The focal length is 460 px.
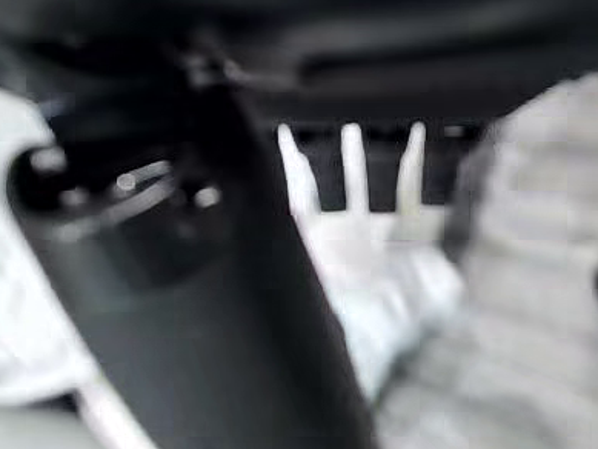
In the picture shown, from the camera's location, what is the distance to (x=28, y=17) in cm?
5.7

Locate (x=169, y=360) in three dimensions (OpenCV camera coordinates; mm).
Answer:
(-17, 19, 67)

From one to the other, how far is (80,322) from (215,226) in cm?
2.3

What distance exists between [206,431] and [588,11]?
77 mm

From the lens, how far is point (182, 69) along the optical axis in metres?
0.064

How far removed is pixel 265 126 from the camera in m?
0.073

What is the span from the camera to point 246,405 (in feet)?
0.235

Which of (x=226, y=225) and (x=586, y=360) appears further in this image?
(x=586, y=360)

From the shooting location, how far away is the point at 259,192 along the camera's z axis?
0.218ft

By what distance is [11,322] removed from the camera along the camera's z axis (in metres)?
0.428

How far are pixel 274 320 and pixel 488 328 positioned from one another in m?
0.613

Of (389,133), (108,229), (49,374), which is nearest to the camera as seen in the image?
(108,229)

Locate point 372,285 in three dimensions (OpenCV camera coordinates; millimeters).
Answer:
(60, 49, 370)

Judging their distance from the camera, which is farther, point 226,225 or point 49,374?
point 49,374

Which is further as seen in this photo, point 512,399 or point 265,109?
point 512,399

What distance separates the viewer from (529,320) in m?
0.573

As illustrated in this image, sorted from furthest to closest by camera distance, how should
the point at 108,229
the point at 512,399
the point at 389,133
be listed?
the point at 512,399 > the point at 389,133 > the point at 108,229

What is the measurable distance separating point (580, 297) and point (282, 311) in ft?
1.956

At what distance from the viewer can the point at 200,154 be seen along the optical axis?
65 mm

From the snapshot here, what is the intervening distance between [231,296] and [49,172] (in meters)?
0.029

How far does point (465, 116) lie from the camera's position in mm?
75

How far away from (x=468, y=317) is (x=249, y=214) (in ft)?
2.070

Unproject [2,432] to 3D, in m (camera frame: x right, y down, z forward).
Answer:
(-0.235, 0.168, 0.412)
